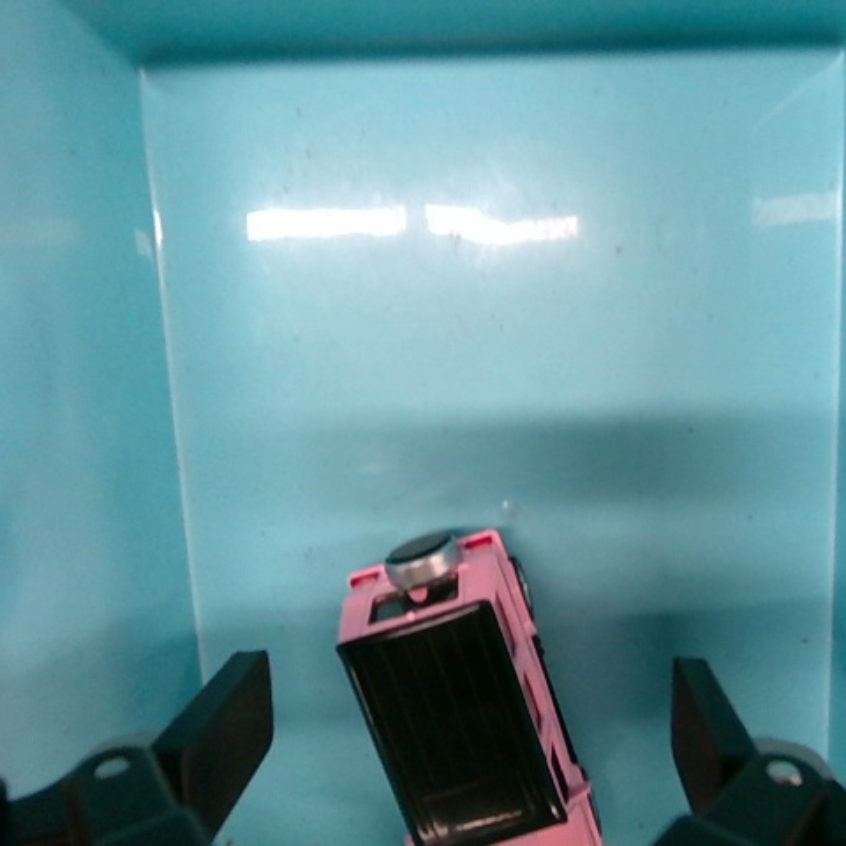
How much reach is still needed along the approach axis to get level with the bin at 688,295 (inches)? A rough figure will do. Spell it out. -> three inches
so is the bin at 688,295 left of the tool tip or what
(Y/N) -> N
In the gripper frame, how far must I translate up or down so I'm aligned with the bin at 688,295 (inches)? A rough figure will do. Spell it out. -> up four inches
